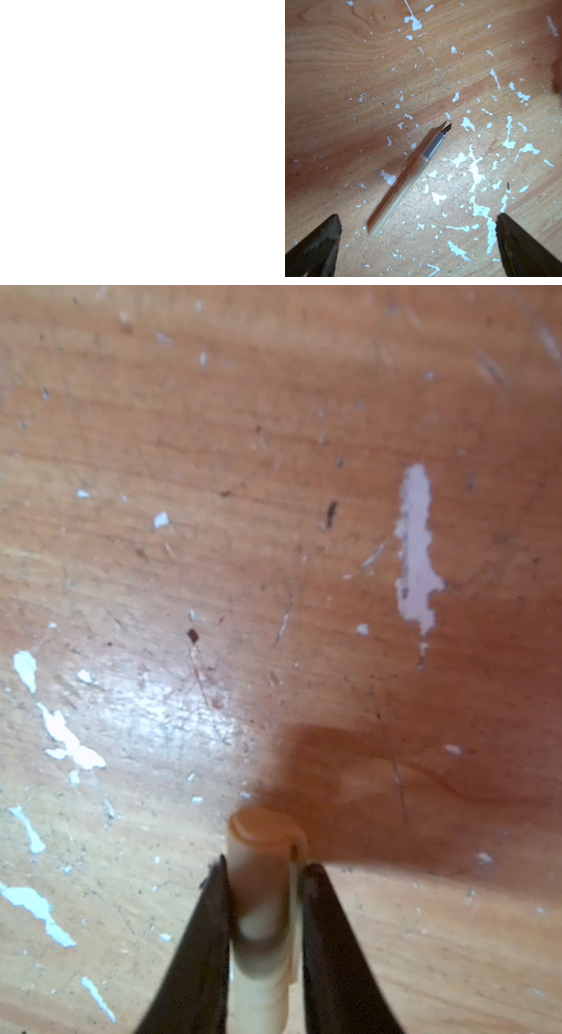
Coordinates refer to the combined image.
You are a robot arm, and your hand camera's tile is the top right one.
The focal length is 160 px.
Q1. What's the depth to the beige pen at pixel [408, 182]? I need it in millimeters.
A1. Around 146 mm.

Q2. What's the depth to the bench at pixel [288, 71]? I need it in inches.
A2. Around 4.7 in.

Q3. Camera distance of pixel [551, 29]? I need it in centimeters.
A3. Around 19.3 cm.

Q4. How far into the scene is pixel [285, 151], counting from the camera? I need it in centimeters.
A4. Around 12.4 cm.

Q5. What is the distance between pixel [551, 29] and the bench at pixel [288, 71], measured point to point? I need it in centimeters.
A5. Around 28.6 cm.

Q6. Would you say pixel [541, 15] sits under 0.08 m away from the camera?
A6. Nope.

